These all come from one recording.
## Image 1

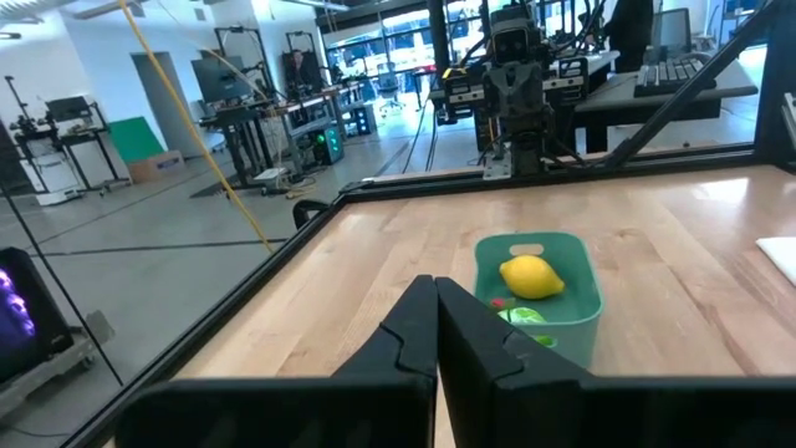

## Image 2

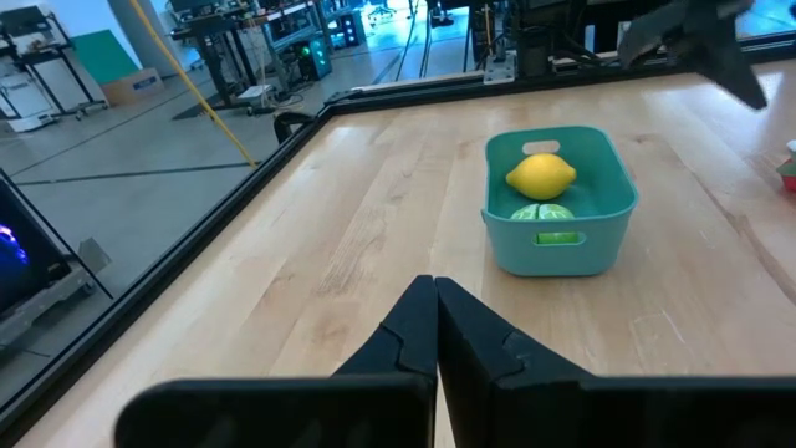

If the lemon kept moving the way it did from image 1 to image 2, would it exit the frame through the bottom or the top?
The top
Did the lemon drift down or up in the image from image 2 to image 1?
Down
